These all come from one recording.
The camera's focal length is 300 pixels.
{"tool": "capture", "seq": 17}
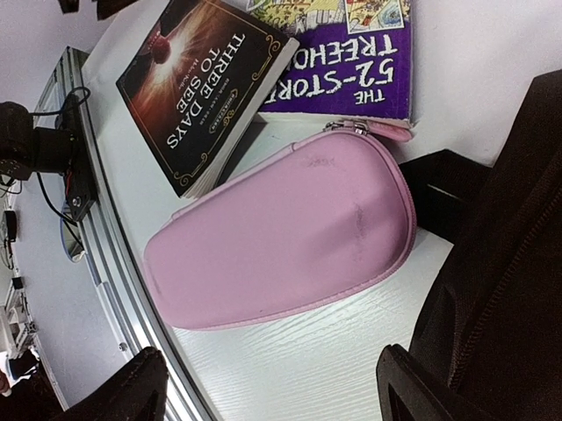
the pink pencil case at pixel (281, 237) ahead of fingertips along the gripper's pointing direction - 9.1 cm
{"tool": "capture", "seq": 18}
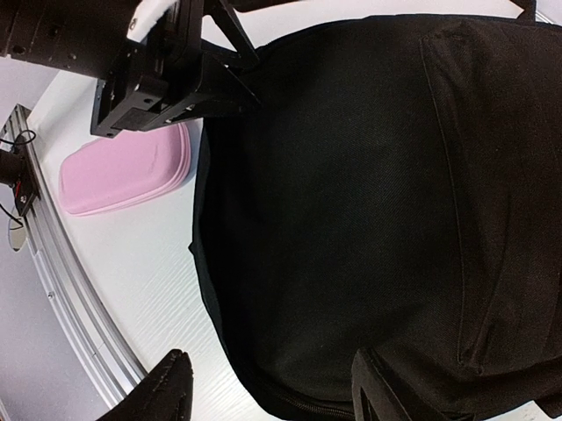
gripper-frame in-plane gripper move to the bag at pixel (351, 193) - 4.7 cm to the right, then 1.4 cm up
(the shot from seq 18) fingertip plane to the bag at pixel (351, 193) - 11.1 cm
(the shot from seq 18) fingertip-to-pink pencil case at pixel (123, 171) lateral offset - 17.7 cm to the left
